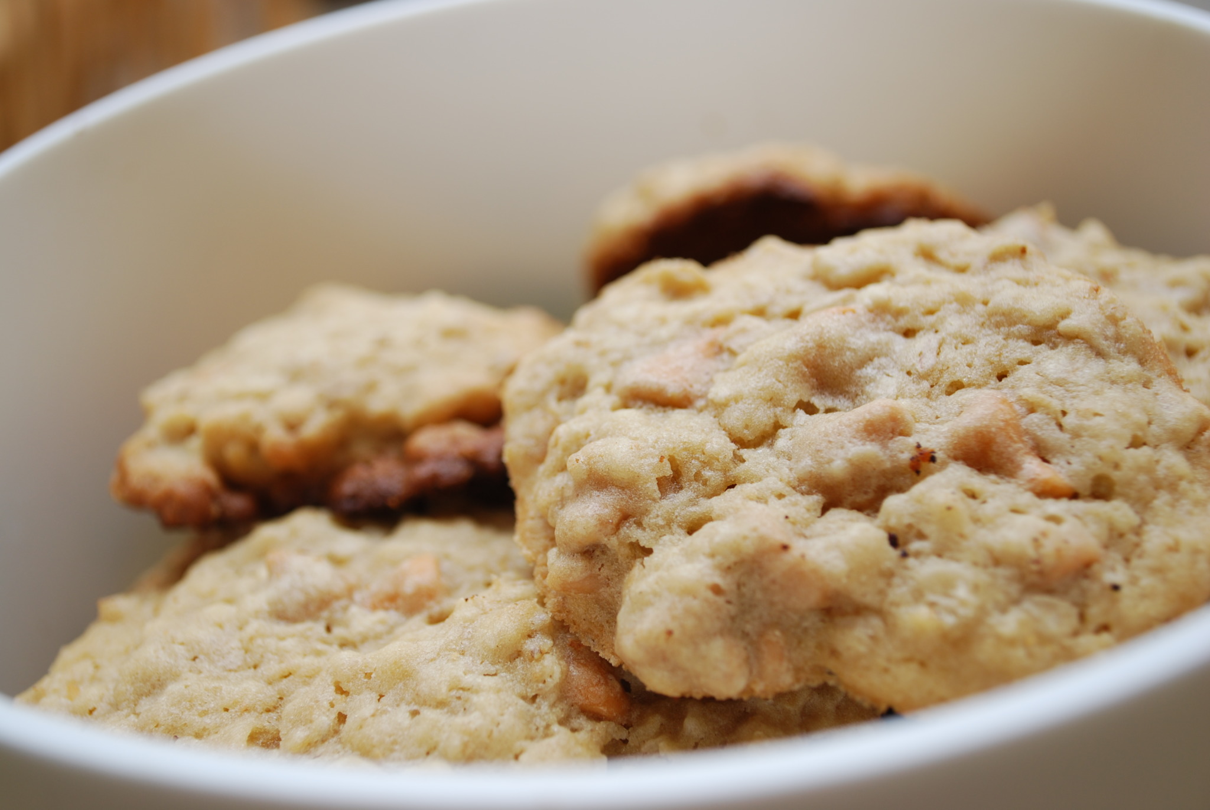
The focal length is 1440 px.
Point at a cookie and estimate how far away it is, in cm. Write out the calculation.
Position in the image: (381, 655)
Edge pixels: (72, 643), (871, 709)
Apparent span = √((871 − 72)² + (709 − 643)²) = 802 px
Real span ≈ 6.8 cm
Distance from the camera = focal length × real span / apparent span = 1440 × 6.8 / 802 = 12.2 cm
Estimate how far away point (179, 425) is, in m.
0.148
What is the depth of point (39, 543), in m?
0.148
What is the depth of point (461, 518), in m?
0.140
